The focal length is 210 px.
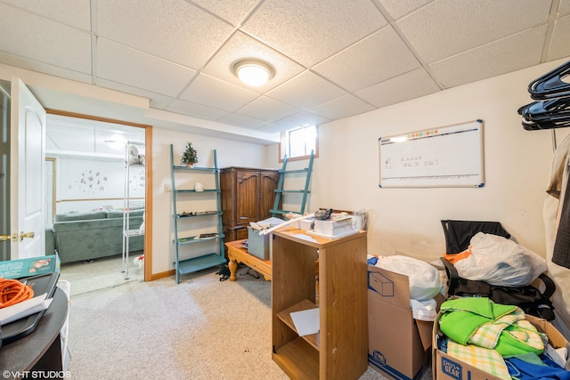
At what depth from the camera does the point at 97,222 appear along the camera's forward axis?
3525 mm

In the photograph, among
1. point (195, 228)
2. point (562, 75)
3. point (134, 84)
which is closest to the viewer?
point (562, 75)

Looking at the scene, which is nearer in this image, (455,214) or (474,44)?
(474,44)

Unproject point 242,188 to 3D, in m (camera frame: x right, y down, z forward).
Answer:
(-0.66, -0.03, 3.26)

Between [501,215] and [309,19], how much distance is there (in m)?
2.19

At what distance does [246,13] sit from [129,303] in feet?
9.74

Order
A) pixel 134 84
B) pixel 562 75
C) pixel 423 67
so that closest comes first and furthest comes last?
1. pixel 562 75
2. pixel 423 67
3. pixel 134 84

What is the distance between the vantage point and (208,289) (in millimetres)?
2625

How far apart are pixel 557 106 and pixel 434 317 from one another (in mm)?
1406

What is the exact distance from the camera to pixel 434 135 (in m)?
2.11

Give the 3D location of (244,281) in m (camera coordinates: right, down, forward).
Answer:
(-0.55, 1.25, 2.84)

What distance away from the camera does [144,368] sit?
4.88ft

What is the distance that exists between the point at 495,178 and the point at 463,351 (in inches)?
59.5

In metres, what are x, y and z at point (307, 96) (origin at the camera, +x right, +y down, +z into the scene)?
(0.24, -1.01, 2.23)

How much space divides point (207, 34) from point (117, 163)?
23.1 ft

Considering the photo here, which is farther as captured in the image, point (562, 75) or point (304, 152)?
point (304, 152)

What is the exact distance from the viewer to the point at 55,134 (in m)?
4.14

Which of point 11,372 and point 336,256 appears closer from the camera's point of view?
point 11,372

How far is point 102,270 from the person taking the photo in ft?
10.4

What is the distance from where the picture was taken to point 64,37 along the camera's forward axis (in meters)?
1.36

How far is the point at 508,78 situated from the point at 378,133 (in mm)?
1107

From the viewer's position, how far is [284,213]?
3.19 meters

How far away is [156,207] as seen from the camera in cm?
296
